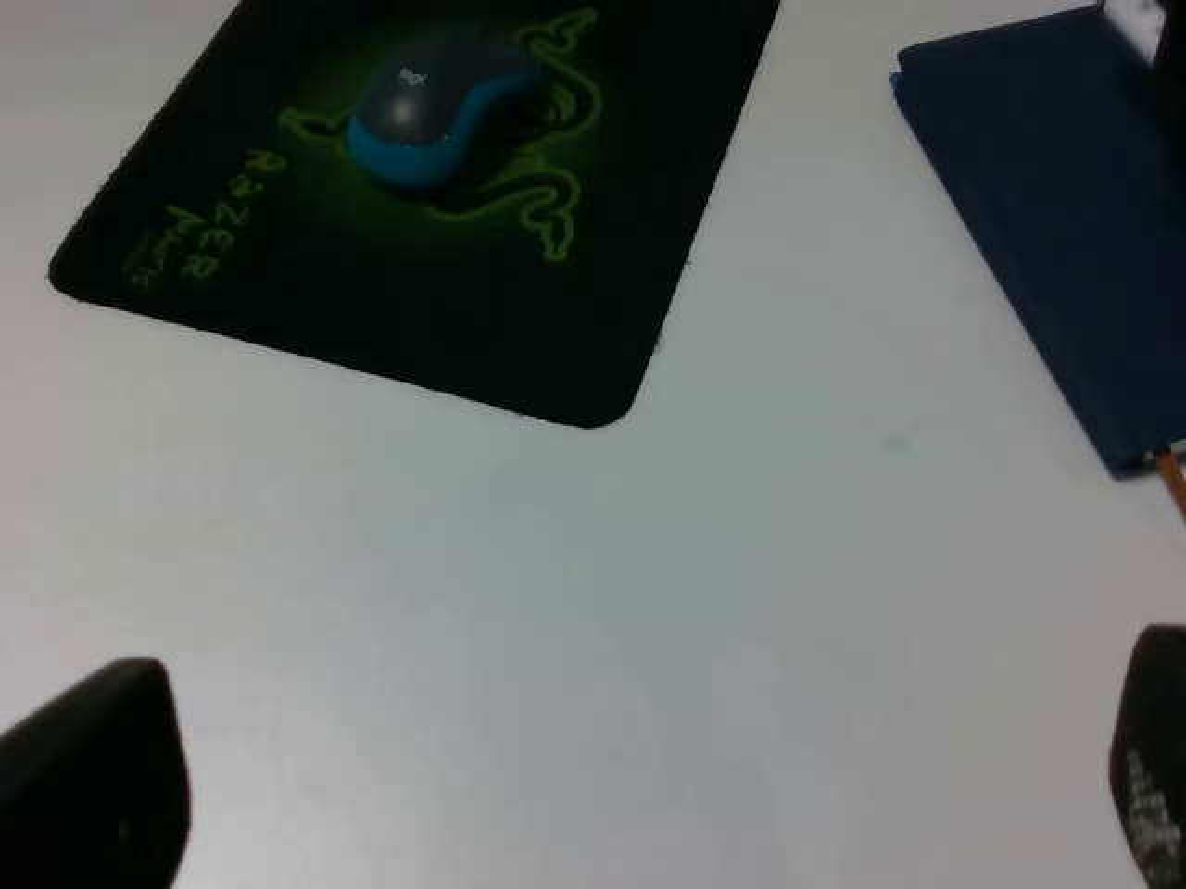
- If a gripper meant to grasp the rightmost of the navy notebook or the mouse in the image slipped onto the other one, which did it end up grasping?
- The mouse.
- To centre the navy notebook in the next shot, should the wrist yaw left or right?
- Right.
